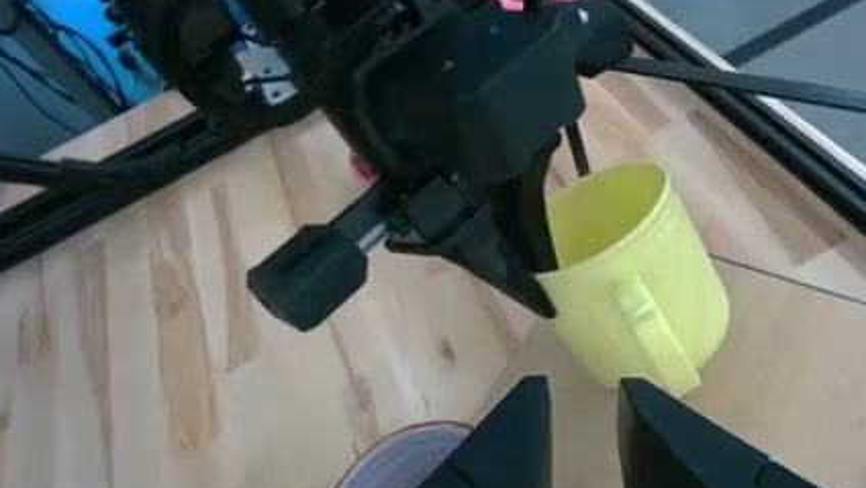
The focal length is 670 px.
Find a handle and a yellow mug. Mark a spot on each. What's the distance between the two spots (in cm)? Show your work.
Handle: at (654, 342), depth: about 29.6 cm
Yellow mug: at (636, 293), depth: about 28.5 cm
Difference in the image plane: about 2.4 cm
Depth difference = 29.6 - 28.5 = 1.1 cm
Straight-line distance = sqrt(difference in the image plane^2 + depth difference^2) = sqrt(2.4^2 + 1.1^2) = 2.6 cm
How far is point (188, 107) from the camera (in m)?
0.754
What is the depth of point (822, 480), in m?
0.313
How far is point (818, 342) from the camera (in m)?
0.353
